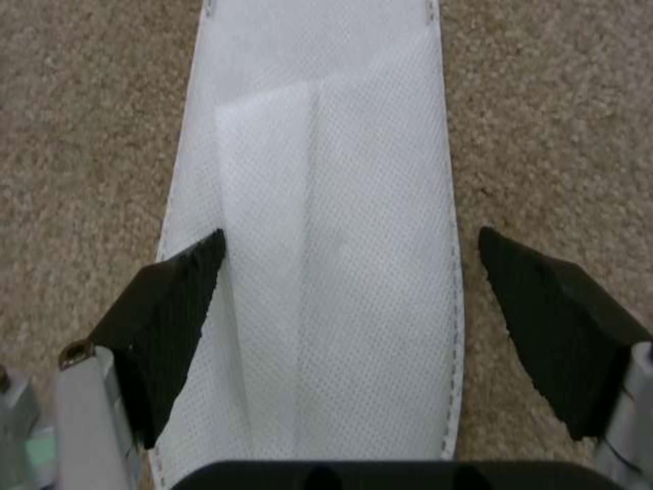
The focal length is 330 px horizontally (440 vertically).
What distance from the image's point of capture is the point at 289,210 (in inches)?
4.88

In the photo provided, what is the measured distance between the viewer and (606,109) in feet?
0.41

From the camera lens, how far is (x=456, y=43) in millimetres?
129

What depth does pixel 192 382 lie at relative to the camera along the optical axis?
12.0 cm

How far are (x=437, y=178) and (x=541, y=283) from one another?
0.05 m

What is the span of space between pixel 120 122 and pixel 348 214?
0.301ft

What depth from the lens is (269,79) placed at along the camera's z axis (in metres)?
0.13

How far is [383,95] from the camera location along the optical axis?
129 mm

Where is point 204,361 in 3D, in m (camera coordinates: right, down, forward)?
(-0.045, 0.032, 0.121)

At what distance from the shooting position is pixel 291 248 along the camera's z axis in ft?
0.40

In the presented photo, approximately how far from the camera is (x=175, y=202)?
12.7 centimetres

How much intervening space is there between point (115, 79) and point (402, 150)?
0.372ft

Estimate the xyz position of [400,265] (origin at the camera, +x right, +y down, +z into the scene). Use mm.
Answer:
(27, 6, 122)

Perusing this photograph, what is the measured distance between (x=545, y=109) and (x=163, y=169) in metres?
0.15

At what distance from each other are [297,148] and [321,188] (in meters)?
0.01

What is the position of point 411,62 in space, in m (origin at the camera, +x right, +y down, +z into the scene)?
(0.033, -0.054, 0.130)

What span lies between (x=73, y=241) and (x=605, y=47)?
21.1 cm

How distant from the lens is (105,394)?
0.06 m
